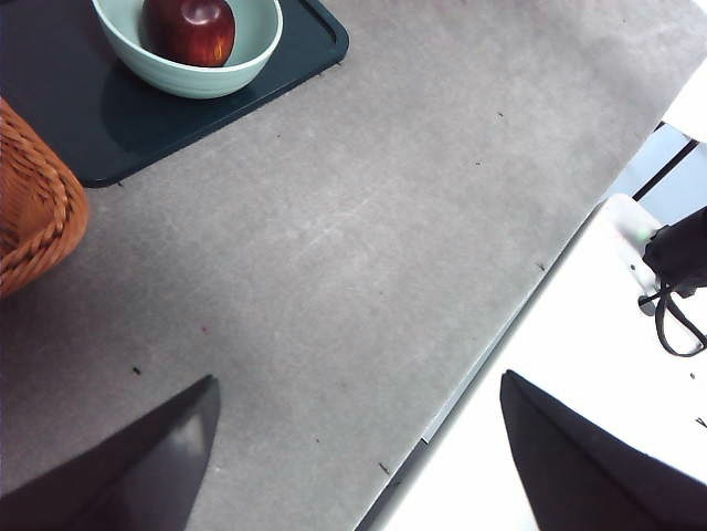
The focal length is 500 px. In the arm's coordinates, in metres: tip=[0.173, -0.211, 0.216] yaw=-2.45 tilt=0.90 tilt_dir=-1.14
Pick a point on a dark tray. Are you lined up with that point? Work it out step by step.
Dark tray: pixel (108, 124)
Spot straight below the gripper: (258, 477)
Error right in the picture ~ -0.120 m
Error up in the picture ~ 0.212 m
Picture right, in the arm's axes = (cos(yaw), sin(yaw)) = (cos(-2.45), sin(-2.45)) = (-0.770, -0.638)
Picture up, in the arm's axes = (-sin(yaw), cos(yaw)) = (0.638, -0.770)
Move = error right * picture right + error up * picture up = -0.120 * (-0.770, -0.638) + 0.212 * (0.638, -0.770) = (0.228, -0.087) m
New position = tip + move = (0.173, -0.211) + (0.228, -0.087) = (0.401, -0.298) m
Distance to move = sqrt(0.228**2 + (-0.087)**2) = 0.244 m
Lined up (within 0.02 m)? 0.244 >= 0.02, so no
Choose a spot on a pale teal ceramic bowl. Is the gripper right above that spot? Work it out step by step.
Pale teal ceramic bowl: pixel (259, 17)
Spot straight below the gripper: (258, 477)
Error right in the picture ~ -0.036 m
Error up in the picture ~ 0.305 m
Picture right, in the arm's axes = (cos(yaw), sin(yaw)) = (cos(-2.45), sin(-2.45)) = (-0.770, -0.638)
Picture up, in the arm's axes = (-sin(yaw), cos(yaw)) = (0.638, -0.770)
Move = error right * picture right + error up * picture up = -0.036 * (-0.770, -0.638) + 0.305 * (0.638, -0.770) = (0.222, -0.212) m
New position = tip + move = (0.173, -0.211) + (0.222, -0.212) = (0.395, -0.423) m
Distance to move = sqrt(0.222**2 + (-0.212)**2) = 0.307 m
Lined up (within 0.02 m)? 0.307 >= 0.02, so no
